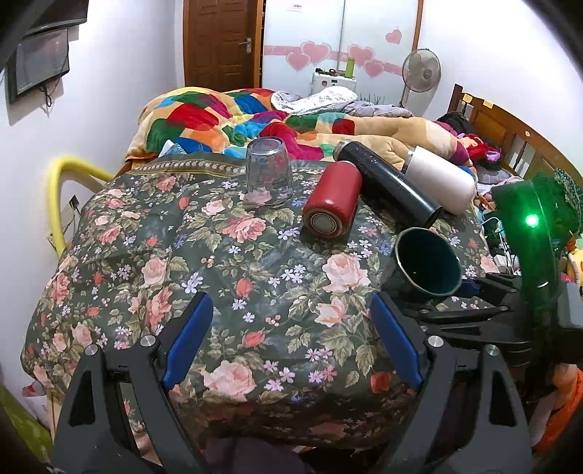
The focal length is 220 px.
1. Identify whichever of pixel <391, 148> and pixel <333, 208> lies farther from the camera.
pixel <391, 148>
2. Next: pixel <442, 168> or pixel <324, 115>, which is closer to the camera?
pixel <442, 168>
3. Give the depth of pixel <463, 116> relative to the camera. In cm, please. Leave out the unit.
100.6
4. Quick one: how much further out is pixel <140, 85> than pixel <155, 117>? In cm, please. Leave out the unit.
66.8
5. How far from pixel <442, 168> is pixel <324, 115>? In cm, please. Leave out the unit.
58.9
